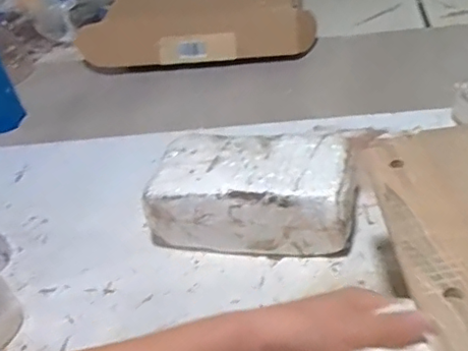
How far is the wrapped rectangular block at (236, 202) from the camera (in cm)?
69.5
